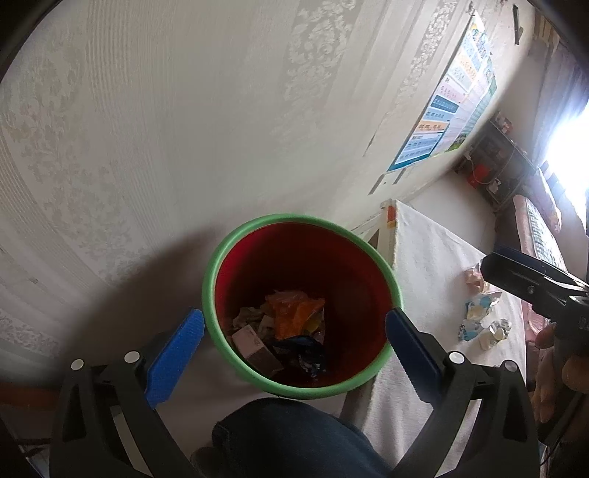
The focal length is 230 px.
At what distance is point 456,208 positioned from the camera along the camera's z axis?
1.415m

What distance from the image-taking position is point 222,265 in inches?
10.37

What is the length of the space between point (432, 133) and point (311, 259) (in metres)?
0.652

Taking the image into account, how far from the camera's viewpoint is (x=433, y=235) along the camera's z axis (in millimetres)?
420

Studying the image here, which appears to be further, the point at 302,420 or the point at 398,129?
the point at 398,129

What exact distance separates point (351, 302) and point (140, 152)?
0.357 m

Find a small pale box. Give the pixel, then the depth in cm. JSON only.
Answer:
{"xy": [254, 346], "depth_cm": 31.6}

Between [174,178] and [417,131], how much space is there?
61.5cm

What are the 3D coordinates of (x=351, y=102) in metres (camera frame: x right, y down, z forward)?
(0.083, -0.213, 0.274)

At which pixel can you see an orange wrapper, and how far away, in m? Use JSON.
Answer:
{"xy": [295, 313], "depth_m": 0.385}

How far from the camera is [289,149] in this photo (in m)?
0.290

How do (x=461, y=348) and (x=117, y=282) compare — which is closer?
(x=117, y=282)

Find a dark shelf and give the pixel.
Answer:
(497, 157)

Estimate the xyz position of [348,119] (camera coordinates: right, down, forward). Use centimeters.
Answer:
(8.3, -20.1, 30.6)

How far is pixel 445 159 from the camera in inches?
44.27

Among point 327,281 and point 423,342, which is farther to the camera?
point 327,281

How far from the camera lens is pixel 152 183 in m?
0.190

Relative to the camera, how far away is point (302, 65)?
18.2cm

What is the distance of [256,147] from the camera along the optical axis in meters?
0.250

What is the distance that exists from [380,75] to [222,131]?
254mm
